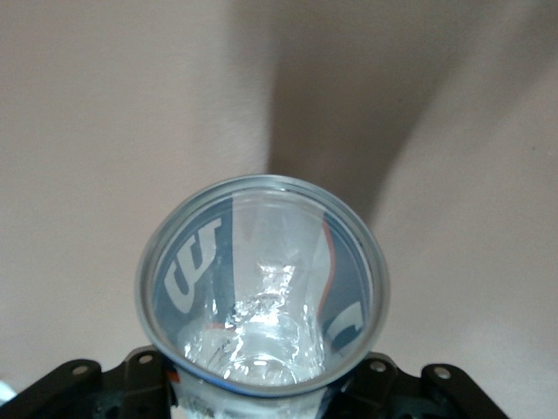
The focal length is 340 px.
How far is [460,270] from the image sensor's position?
23.2cm

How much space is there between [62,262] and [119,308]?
76mm

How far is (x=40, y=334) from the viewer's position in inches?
17.11

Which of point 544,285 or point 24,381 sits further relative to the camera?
point 24,381

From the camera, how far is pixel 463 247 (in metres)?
0.218

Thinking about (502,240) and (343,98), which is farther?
(502,240)

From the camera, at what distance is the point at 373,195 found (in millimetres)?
202

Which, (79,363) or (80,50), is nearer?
(79,363)

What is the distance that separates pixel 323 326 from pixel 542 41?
15.3 cm

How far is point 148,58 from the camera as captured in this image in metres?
0.169

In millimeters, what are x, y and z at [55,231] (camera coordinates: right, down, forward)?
(-189, 15, 280)

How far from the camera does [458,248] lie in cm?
21.9

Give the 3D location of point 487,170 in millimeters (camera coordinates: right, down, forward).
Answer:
(110, -23, 179)

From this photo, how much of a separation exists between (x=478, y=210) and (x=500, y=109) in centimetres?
6.3

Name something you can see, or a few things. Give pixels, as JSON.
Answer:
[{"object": "clear plastic tube", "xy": [261, 293]}]

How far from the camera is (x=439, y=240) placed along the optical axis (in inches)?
8.54

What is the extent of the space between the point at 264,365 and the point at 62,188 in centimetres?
19.0

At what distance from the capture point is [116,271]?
0.998ft
